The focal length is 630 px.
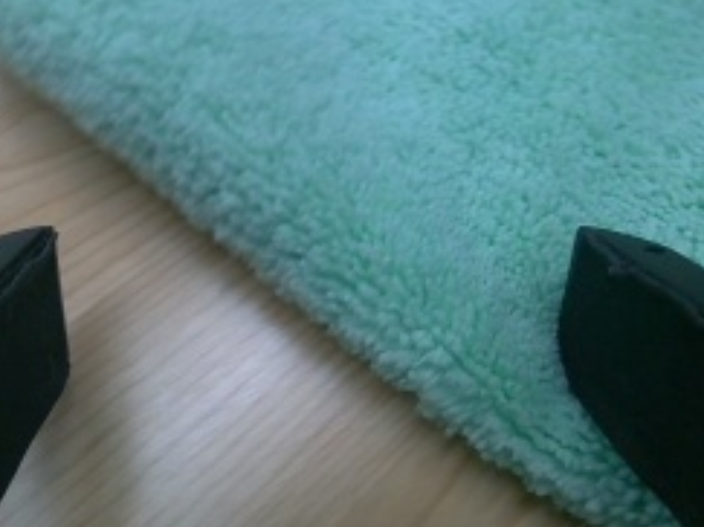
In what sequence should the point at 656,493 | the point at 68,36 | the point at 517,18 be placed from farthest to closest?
the point at 517,18
the point at 68,36
the point at 656,493

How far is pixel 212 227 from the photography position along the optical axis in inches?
4.04

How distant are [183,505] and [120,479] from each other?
0.011 meters

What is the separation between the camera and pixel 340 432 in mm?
101

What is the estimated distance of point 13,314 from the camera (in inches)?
2.90

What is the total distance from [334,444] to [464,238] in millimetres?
38

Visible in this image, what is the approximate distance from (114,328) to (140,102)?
0.038m

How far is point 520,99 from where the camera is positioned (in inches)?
4.51

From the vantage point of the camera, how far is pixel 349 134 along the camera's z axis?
0.103 m

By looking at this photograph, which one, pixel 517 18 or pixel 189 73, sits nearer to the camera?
pixel 189 73

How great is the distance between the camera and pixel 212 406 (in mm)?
101

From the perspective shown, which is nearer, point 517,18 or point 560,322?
point 560,322

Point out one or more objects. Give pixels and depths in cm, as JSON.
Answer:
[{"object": "towel", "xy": [467, 143], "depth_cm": 10.8}]

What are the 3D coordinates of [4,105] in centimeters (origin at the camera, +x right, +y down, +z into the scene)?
(-7.1, -3.3, 12.1)

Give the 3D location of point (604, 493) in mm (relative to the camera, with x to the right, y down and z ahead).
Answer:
(33, 31, 88)

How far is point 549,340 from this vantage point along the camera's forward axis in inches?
3.82

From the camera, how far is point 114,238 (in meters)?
0.111

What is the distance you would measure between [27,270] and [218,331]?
36 mm
